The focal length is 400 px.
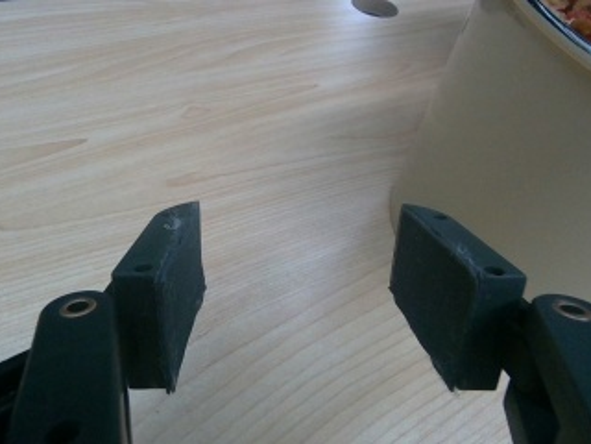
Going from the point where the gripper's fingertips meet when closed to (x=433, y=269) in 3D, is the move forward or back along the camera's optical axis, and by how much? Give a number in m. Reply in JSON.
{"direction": "back", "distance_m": 0.023}

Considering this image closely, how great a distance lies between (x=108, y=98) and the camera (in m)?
0.265

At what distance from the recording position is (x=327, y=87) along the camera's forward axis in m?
0.316

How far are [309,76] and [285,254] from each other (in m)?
0.172

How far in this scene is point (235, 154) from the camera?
0.253 metres

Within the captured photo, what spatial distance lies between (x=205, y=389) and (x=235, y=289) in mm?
49

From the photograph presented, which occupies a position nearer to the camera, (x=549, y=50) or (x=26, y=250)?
(x=549, y=50)

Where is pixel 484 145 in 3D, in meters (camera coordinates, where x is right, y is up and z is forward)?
(0.074, 0.030, 0.164)

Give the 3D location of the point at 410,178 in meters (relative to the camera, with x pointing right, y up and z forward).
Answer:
(0.062, 0.023, 0.223)

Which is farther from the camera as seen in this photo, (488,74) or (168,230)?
(488,74)

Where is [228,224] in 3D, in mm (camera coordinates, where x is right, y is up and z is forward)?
(-37, -2, 219)

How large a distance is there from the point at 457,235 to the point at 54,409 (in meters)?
0.080

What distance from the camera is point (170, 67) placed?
299 mm

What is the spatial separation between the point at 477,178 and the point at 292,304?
0.099m

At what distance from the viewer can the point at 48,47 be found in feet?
0.951

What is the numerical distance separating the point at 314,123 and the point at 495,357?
0.229 m

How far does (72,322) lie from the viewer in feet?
0.200

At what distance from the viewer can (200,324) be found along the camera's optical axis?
182mm

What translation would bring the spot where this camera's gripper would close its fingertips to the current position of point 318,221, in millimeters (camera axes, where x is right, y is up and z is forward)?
(13, 8, 118)

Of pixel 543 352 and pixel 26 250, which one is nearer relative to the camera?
pixel 543 352

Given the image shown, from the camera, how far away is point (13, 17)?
0.306 m

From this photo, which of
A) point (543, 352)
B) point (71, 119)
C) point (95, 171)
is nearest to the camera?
point (543, 352)

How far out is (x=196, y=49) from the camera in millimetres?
321

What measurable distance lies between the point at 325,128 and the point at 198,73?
108mm

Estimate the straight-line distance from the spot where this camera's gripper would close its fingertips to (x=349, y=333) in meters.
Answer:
0.094

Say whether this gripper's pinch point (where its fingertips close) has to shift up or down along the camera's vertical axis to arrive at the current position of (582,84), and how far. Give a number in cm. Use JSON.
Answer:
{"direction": "up", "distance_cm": 4.8}

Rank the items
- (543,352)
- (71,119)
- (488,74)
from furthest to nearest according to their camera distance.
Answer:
(71,119) → (488,74) → (543,352)
